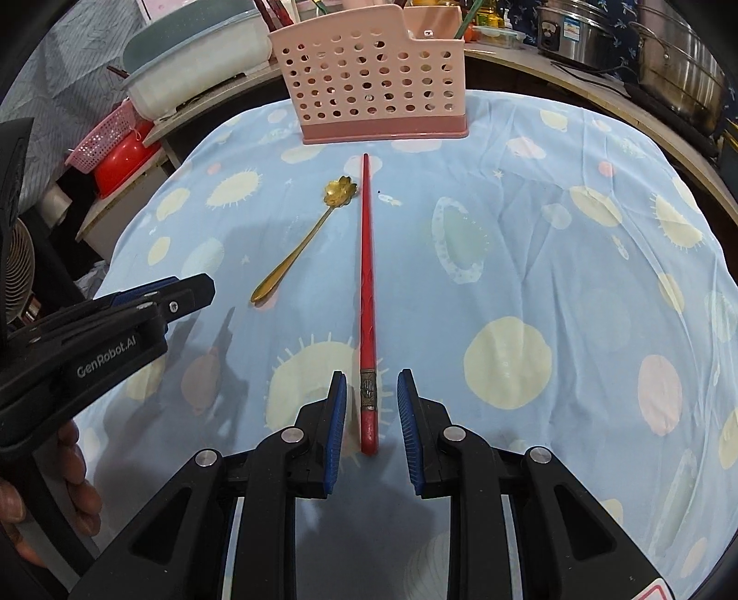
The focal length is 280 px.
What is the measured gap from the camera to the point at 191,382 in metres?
0.150

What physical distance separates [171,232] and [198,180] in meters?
0.095

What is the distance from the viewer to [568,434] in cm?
10.2

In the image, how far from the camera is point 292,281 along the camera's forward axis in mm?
176

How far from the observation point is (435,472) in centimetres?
6.6

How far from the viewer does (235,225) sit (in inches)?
8.72

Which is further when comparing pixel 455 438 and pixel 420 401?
pixel 420 401

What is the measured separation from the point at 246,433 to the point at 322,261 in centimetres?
11.3

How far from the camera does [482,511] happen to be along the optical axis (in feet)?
0.160

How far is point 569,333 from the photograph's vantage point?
0.127 meters

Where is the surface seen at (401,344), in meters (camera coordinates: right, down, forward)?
(0.015, 0.017, 0.143)

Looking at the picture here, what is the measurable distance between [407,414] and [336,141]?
282 millimetres

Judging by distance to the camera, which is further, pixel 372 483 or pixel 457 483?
pixel 372 483

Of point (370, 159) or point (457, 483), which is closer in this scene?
point (457, 483)

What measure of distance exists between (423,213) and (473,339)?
0.097 meters

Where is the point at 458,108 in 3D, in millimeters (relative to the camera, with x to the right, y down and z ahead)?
(84, -195, 216)

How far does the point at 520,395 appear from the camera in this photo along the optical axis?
11.9 cm
